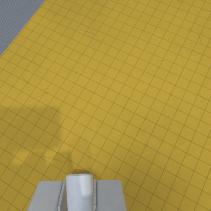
The spot at (54,138) — depth? Answer: 0.212 m
The plug seen at (79,192) — depth? Answer: 0.170 m
The spot at (88,64) — depth? Answer: 0.239 m
The spot at (109,154) — depth? Answer: 0.204 m
The spot at (51,60) — depth? Answer: 0.243 m
The spot at (1,175) — depth? Answer: 0.201 m
